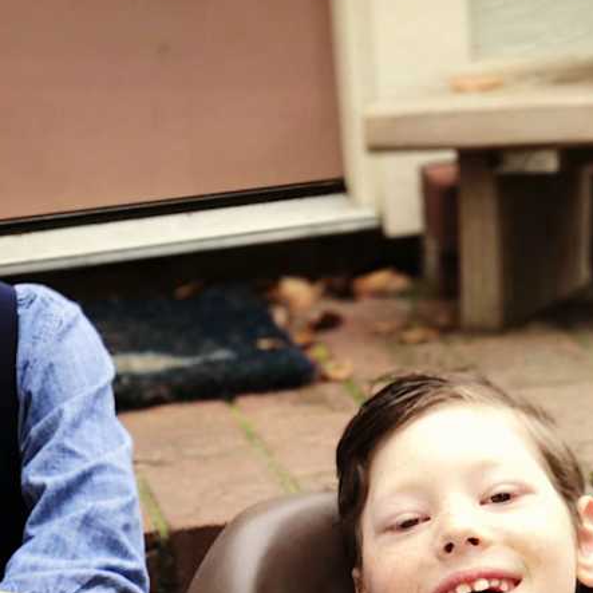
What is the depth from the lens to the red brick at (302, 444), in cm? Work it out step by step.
Edge pixels: (231, 410), (355, 410)
Actual span across the view ~ 19.9 cm
Span in pixels = 355 - 231 = 124 px
Focal length ~ 1860 px
Depth = focal length * actual span / span in pixels = 1860 * 19.9 / 124 = 298.5 cm
